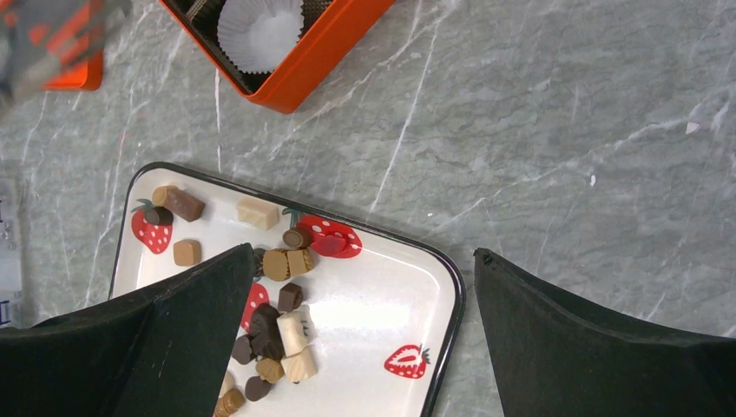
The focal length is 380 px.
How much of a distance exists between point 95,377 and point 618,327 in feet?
0.320

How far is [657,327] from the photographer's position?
7.7 centimetres

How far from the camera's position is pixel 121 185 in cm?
41.3

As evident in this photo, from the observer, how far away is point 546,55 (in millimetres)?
296

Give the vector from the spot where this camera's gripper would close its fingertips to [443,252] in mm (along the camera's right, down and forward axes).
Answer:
(64, 20, 175)

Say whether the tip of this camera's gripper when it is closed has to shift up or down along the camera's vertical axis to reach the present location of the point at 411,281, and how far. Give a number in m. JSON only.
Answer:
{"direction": "down", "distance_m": 0.047}

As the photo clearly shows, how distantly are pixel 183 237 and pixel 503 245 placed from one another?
31.6cm

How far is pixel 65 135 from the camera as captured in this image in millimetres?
430

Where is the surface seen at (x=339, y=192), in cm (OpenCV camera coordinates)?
(-3.2, -1.3, 34.6)

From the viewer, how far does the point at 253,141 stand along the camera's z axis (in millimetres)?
367

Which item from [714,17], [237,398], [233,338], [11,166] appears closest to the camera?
[233,338]

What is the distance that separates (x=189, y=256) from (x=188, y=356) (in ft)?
1.019

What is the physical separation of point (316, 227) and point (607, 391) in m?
0.299

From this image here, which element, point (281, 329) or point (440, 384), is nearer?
point (440, 384)

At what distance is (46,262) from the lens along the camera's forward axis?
44.8cm

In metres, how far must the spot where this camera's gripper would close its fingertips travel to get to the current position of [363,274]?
0.195

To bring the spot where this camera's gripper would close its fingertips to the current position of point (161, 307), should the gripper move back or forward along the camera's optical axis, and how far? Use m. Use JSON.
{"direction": "back", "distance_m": 0.062}

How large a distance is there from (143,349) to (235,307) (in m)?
0.052

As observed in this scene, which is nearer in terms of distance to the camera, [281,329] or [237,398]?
[281,329]

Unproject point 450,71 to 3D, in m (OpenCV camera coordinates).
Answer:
(0.063, -0.113, 0.315)

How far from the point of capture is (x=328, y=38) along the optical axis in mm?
300

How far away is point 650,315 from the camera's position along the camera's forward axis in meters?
0.285

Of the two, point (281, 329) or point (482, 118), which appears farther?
point (281, 329)

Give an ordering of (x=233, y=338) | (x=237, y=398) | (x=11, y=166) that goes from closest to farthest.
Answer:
(x=233, y=338) → (x=237, y=398) → (x=11, y=166)

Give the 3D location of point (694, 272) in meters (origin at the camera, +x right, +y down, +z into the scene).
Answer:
(0.238, 0.049, 0.277)

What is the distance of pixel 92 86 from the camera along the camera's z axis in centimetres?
40.8

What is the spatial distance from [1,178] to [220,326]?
1.729 ft
